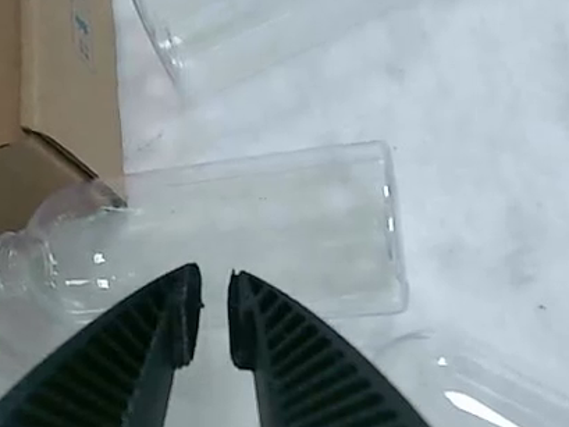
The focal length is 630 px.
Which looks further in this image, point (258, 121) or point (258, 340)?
point (258, 121)

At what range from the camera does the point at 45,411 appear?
0.298 feet

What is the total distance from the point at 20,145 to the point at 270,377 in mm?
103

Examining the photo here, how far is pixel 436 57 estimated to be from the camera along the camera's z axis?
8.91 inches

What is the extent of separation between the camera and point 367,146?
0.711 feet

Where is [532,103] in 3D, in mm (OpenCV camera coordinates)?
(81, -36, 214)

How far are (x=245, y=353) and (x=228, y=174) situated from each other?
0.101 m

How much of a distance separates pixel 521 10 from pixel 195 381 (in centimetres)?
17.0

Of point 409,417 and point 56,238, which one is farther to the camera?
point 56,238

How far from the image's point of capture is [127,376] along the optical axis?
0.103 meters

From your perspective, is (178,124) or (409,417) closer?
(409,417)

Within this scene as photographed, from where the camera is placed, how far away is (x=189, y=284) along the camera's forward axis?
0.441 ft

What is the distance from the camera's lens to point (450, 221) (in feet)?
0.667

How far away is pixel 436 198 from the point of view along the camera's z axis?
0.678 ft

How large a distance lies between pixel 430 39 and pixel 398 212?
6.8 cm

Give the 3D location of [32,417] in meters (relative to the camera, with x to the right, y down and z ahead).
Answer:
(-0.036, 0.030, 0.089)

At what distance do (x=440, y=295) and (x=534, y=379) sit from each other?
3.4cm

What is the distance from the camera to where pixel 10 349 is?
0.193 metres

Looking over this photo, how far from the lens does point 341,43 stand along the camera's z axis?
0.234 m

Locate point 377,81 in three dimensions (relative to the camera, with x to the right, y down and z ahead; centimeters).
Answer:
(3.3, -4.7, 22.6)

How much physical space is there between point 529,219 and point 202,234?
0.339 ft
